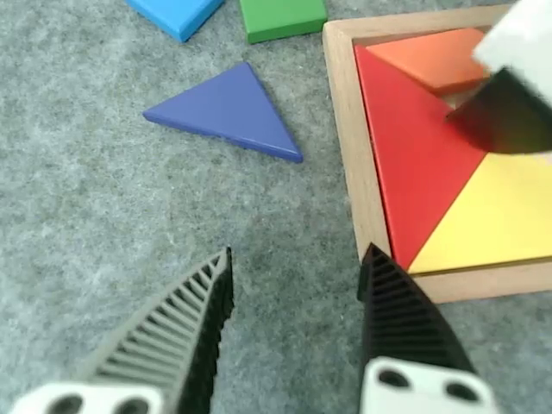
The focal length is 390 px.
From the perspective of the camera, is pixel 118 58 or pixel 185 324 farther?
pixel 118 58

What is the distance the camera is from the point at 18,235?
0.125 meters

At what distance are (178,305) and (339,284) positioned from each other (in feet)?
0.190

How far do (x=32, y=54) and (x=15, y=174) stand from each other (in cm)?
4.3

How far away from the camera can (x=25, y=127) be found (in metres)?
0.130

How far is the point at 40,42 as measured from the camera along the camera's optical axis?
0.138 metres

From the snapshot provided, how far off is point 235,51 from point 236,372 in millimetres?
107

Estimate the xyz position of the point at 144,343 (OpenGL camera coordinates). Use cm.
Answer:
(-2.4, -2.8, -7.8)

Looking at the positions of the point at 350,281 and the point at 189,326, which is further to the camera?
the point at 350,281

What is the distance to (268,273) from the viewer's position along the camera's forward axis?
4.96 inches

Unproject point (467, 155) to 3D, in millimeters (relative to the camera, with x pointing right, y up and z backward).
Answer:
(68, 16, -133)

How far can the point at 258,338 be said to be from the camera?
0.123 meters

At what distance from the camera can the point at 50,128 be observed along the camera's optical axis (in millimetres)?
131

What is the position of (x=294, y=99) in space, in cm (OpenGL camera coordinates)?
(1.0, 3.6, -13.6)

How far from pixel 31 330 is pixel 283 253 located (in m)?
0.083

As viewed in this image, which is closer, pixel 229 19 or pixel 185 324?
pixel 185 324

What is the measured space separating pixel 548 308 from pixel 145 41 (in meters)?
0.158

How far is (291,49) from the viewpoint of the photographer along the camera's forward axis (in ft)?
0.461

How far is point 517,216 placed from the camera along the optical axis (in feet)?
0.425

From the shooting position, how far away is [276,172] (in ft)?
0.422

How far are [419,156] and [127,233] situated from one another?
0.327 ft
